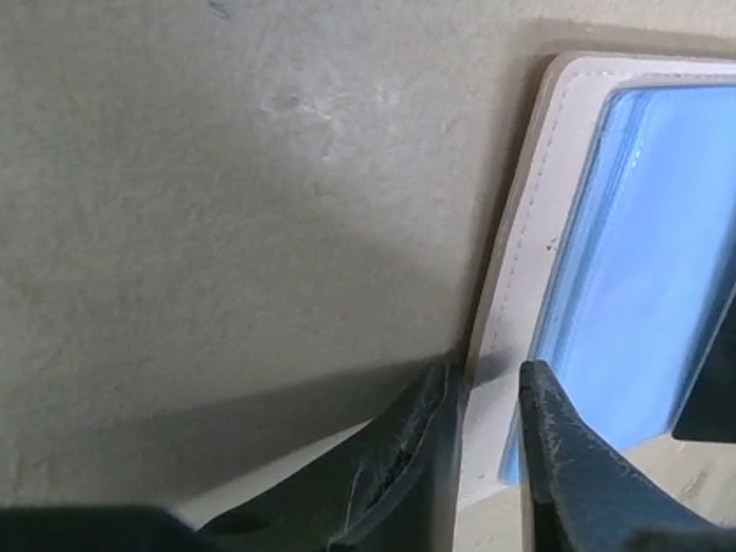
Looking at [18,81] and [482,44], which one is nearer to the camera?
[18,81]

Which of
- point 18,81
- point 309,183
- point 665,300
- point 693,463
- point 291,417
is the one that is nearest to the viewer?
point 18,81

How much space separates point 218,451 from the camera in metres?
0.136

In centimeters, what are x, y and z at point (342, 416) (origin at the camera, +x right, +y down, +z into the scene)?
(-0.4, 2.6, 14.5)

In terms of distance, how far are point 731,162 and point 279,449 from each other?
0.108 m

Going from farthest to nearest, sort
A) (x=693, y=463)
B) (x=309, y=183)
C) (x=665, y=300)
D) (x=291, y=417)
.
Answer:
(x=693, y=463), (x=665, y=300), (x=291, y=417), (x=309, y=183)

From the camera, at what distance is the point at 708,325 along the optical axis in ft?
0.575

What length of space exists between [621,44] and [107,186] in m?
0.088

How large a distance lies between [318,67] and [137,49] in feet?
0.076

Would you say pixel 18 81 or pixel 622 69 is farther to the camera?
pixel 622 69

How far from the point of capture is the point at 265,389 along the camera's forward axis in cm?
13.4

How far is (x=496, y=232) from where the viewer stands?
0.457 ft

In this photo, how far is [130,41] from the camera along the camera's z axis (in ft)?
0.313

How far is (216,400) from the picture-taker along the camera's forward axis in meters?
0.130

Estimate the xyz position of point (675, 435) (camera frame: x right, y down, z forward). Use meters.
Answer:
(0.082, 0.043, 0.190)

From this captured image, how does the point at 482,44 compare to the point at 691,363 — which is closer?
the point at 482,44

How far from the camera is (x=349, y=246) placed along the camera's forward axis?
12.6 cm

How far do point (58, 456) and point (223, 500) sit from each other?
0.031 metres

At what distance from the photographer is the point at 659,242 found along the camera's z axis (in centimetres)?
15.1

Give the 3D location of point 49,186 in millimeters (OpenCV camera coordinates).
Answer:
(-37, -11, 101)

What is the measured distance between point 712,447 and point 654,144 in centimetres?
14.9

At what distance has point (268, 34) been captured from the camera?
10.2 centimetres

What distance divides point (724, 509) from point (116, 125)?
271 mm
